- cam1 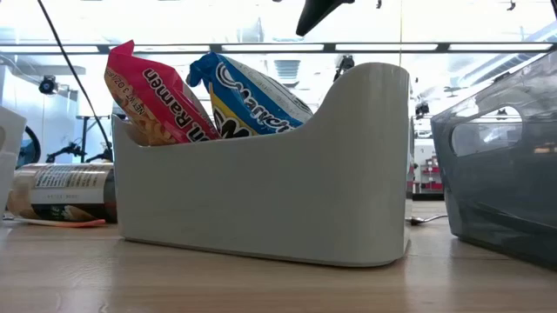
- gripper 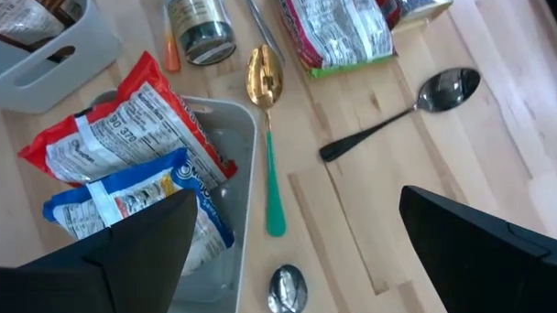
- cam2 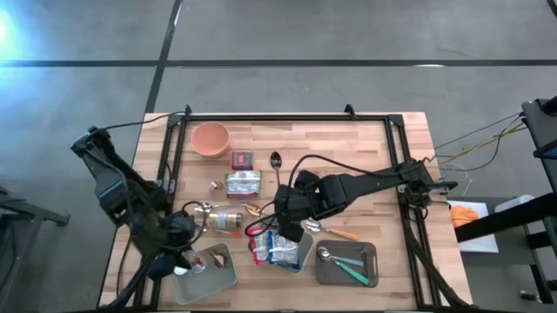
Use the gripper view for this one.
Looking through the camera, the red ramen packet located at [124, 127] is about 0.214 m away.
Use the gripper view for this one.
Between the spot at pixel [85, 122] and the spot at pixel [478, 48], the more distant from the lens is the spot at pixel [478, 48].
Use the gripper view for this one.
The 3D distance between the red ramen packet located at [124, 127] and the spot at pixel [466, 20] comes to 0.411 m.
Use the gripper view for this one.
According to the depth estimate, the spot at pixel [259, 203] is 0.319 m from the camera.
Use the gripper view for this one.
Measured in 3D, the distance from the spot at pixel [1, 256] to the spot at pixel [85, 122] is 0.189 m.
